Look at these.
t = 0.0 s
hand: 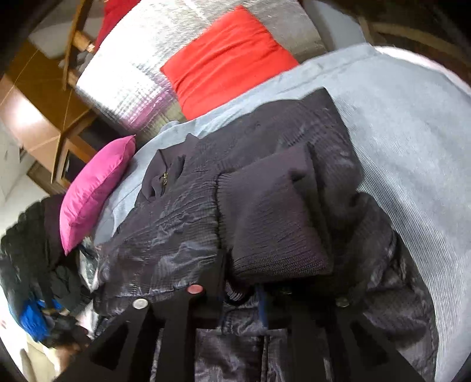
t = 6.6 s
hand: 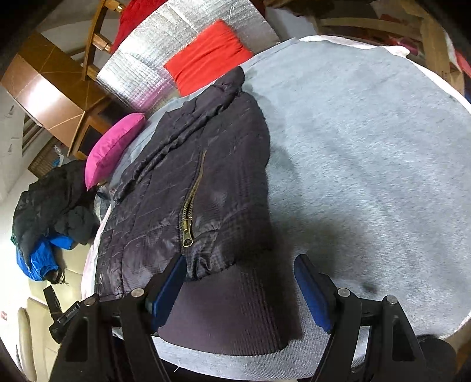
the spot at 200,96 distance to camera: 347 mm
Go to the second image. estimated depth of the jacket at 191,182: 221 mm
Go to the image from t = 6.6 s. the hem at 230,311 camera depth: 119 mm
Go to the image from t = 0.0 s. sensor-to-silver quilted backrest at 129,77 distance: 514 mm
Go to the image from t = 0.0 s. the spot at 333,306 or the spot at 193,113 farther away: The spot at 193,113
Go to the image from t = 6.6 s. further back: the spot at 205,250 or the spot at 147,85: The spot at 147,85
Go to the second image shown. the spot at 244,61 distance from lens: 595 mm
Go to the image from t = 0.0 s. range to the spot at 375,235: 72 mm
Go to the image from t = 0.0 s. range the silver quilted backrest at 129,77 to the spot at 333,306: 898 mm
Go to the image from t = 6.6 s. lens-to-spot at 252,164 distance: 163 mm
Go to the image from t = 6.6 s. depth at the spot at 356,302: 60 mm
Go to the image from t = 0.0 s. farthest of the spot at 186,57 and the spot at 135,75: The spot at 135,75
